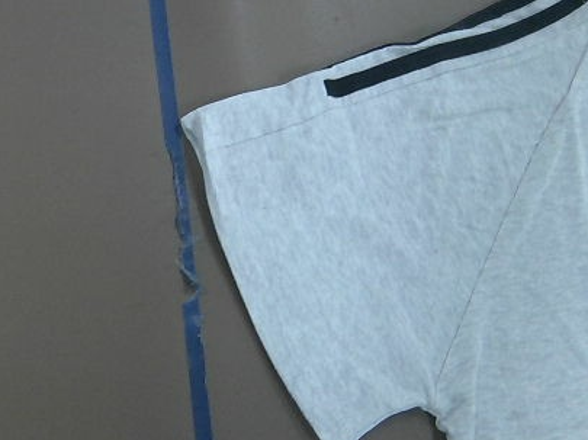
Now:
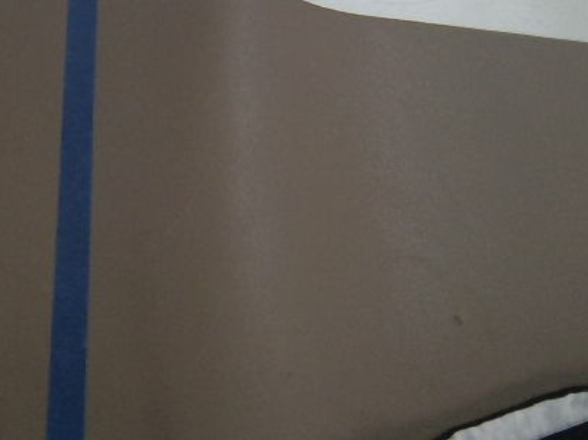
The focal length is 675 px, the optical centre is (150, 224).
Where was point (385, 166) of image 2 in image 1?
out of view
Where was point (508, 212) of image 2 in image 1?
out of view
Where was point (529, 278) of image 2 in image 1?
out of view
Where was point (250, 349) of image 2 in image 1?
[239, 38]
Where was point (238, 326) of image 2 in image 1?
[233, 27]
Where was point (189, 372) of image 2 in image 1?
[213, 49]
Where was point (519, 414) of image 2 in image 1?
[362, 59]
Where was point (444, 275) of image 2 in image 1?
out of view
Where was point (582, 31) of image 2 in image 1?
out of view
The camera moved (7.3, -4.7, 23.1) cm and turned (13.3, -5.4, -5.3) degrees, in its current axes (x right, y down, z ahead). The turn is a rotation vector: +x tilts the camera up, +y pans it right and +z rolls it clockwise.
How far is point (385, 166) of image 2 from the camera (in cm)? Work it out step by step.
Match in image 1: out of view, so can't triangulate
Depth by eye ≈ 23.1 cm
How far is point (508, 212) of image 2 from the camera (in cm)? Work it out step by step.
Match in image 1: out of view, so can't triangulate
Depth by eye ≈ 23.2 cm
